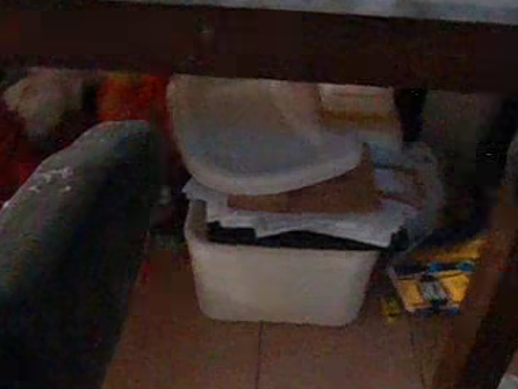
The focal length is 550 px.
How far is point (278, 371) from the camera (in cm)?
86.9
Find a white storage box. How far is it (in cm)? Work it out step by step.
Pixel: (245, 283)
Endpoints: (190, 255), (362, 303)
Size in the image = sqrt((362 - 190)^2 + (303 - 255)^2) = 179 px
Physical size: about 30.0 cm
Distance from the camera = focal length * physical size / size in the image = 550 * 30.0 / 179 = 92.2 cm
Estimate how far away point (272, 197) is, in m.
0.865
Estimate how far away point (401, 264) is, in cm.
96.2
